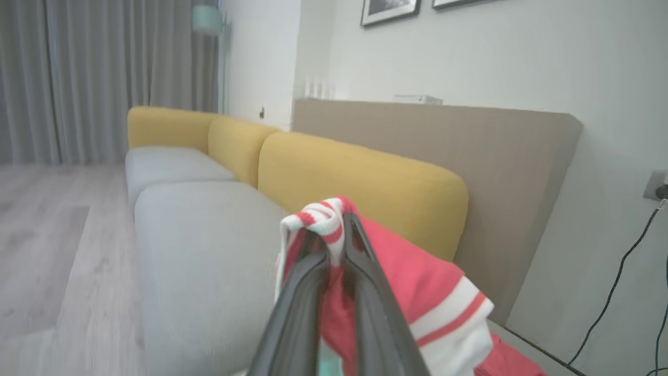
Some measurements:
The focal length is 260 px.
Depth reading at the brown wall panel located at (444, 135) in millimeters? Leave out the unit.
Answer: 960
If I drew a straight line from the brown wall panel located at (444, 135) to pixel (75, 226), how long would it be in millimeters? Leave out the unit.
Answer: 2001
Distance from camera: which is greater, pixel (251, 147) or pixel (428, 146)?
Answer: pixel (251, 147)
ok so pixel (181, 220) and pixel (108, 203), which one is further away from the camera in this shot
Answer: pixel (108, 203)
